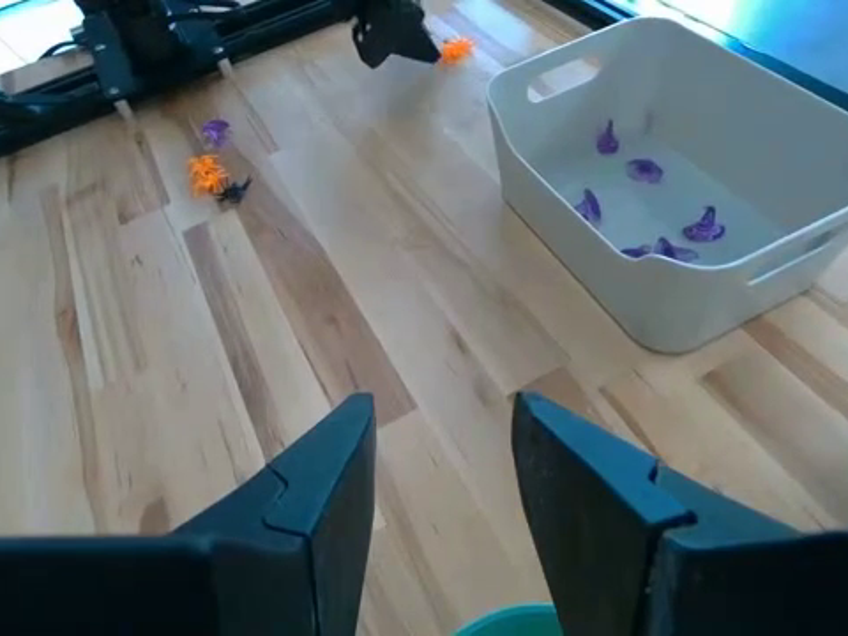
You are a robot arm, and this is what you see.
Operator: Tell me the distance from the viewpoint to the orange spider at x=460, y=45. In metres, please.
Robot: 0.537 metres
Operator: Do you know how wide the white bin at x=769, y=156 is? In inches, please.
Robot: 8.0 inches
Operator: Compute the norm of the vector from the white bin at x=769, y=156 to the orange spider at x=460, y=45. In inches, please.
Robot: 11.9 inches
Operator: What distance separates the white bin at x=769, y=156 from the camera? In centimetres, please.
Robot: 33.8 centimetres
